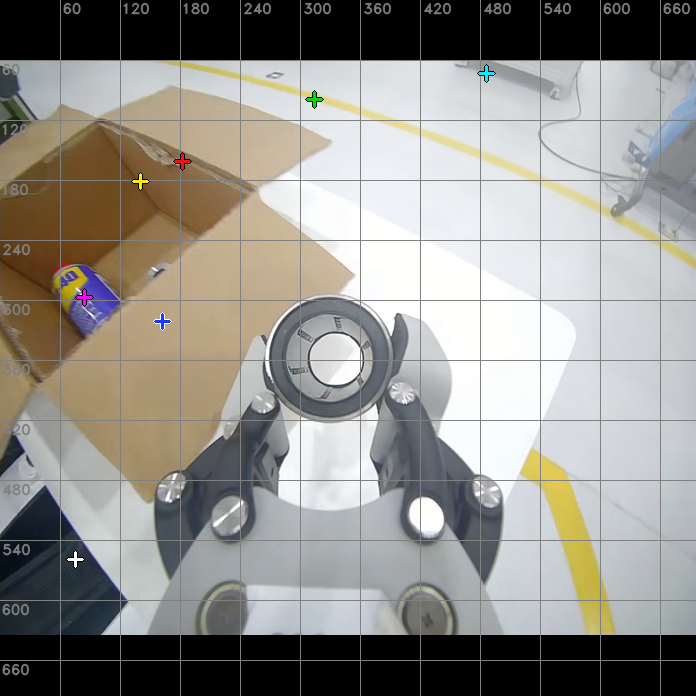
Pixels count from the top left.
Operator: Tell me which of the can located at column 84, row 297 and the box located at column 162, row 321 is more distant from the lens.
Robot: the can
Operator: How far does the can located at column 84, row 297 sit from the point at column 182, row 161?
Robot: about 20.5 cm
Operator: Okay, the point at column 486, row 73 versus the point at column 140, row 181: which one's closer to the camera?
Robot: the point at column 140, row 181
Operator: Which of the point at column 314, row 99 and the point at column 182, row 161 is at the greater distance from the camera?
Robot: the point at column 314, row 99
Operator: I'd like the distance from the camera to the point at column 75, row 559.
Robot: about 51.2 cm
